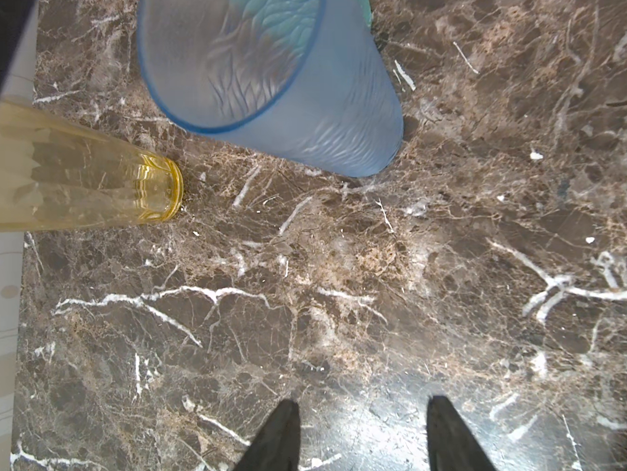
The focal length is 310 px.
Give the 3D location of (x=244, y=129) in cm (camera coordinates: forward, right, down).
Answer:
(11.1, -2.2, -3.3)

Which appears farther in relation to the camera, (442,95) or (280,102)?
(442,95)

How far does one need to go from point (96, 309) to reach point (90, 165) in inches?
7.90

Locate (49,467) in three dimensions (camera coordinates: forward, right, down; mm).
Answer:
(433, -309, 260)

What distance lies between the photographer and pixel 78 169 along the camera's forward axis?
0.246m

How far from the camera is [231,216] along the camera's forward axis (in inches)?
11.75

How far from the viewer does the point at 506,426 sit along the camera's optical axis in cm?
18.6

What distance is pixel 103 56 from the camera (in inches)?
15.31

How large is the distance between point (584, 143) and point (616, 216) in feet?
0.146

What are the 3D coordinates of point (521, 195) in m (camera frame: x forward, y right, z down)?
(0.183, 0.134, -0.024)

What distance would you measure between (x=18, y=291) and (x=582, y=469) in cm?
68.1

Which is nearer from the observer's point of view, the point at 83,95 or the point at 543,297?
the point at 543,297

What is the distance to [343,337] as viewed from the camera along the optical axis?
0.244 meters

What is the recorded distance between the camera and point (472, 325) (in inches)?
7.74

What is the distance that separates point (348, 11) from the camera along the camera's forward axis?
0.351 feet

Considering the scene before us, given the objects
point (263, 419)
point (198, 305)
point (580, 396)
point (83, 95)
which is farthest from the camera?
point (83, 95)

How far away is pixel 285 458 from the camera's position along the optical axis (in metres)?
0.081

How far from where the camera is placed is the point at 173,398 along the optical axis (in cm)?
33.3

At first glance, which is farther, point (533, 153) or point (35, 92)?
point (35, 92)

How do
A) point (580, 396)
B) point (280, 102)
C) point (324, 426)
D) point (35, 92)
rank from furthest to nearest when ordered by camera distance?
point (35, 92) > point (324, 426) > point (580, 396) > point (280, 102)

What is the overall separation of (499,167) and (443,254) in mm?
65

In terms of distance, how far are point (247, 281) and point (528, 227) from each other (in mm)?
224

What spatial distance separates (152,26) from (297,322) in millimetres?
199
